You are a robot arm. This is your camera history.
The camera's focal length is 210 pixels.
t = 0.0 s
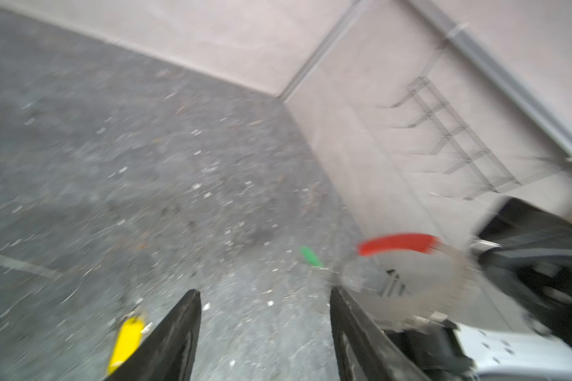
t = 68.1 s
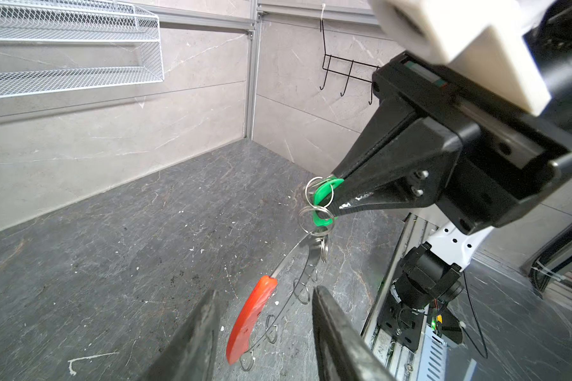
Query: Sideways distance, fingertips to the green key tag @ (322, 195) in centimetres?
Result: The horizontal offset in the image from the tool tip to the green key tag @ (322, 195) is 3.6 cm right.
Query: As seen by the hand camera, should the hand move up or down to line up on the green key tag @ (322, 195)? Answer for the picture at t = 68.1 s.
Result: To be aimed dead at the green key tag @ (322, 195), I should move in my camera view up.
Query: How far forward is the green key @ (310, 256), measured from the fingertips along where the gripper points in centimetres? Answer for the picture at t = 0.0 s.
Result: The gripper's remaining advance to be level with the green key @ (310, 256) is 29.4 cm.
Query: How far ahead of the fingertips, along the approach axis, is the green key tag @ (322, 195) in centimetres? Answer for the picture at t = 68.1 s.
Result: Ignoring sideways offset, the green key tag @ (322, 195) is ahead of the fingertips along the gripper's pointing direction by 5.5 cm.
